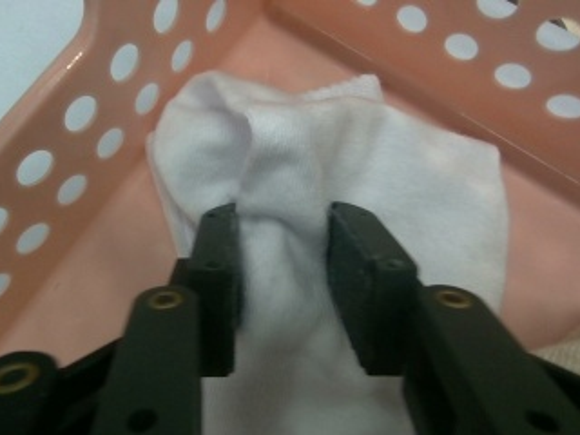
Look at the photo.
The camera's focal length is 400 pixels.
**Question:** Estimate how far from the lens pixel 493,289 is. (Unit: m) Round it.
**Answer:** About 0.10 metres.

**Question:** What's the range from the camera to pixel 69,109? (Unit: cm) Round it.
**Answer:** About 8 centimetres.

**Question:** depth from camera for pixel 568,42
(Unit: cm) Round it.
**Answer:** About 9 centimetres.

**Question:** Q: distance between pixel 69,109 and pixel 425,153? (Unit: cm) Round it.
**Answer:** About 8 centimetres.

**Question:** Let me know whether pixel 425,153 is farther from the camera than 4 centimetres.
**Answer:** Yes.

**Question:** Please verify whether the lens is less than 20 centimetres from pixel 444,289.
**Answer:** Yes.

